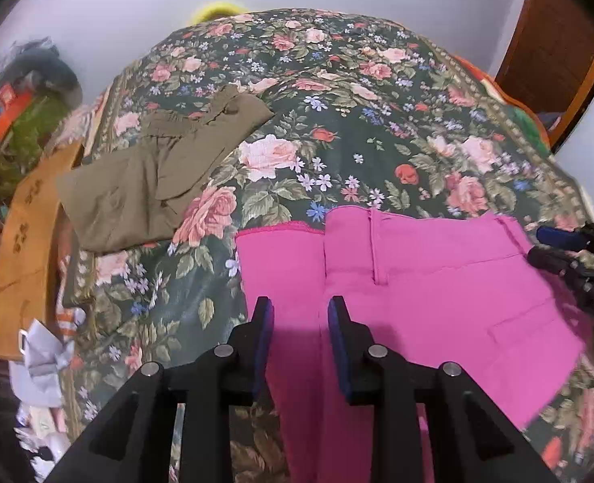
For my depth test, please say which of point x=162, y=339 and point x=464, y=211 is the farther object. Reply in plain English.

Of point x=162, y=339 and point x=464, y=211, the more remote from the camera is point x=464, y=211.

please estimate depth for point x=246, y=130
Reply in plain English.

Point x=246, y=130 lies at roughly 22.8 cm from the camera.

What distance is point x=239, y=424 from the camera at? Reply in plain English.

As far as I can tell, point x=239, y=424 is 11.0 cm from the camera.

